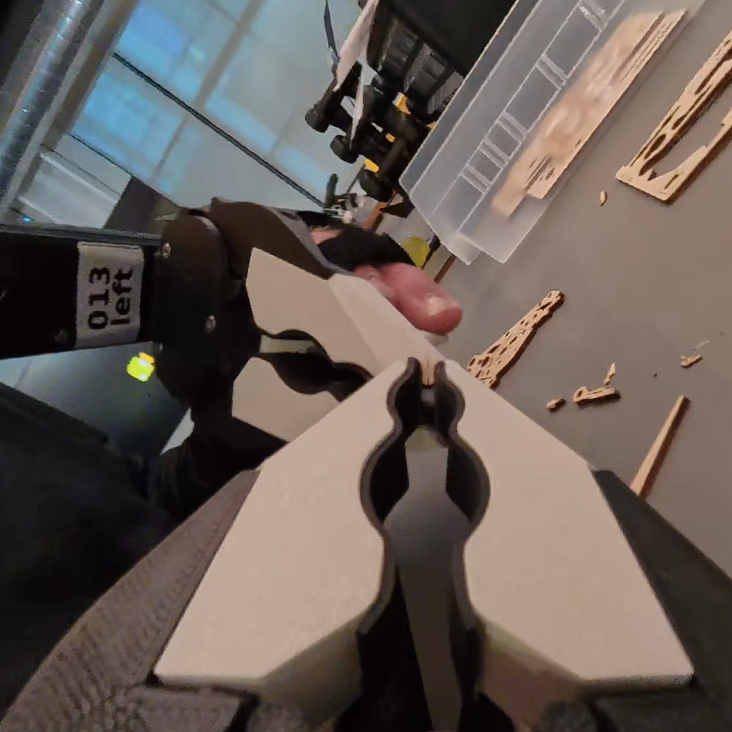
camera to the surface at (x=375, y=648) distance pls
(in centimeters)
~7.0 cm.
need distance the surface at (x=400, y=343) to the surface at (x=154, y=610)
(in centimeters)
~10.3 cm.
Find the distance between the surface at (x=375, y=648) and the surface at (x=608, y=367). (in centimeters)
~22.4 cm.
What's the distance between the surface at (x=475, y=672) and the surface at (x=602, y=706), in centimeters?
~1.9 cm.
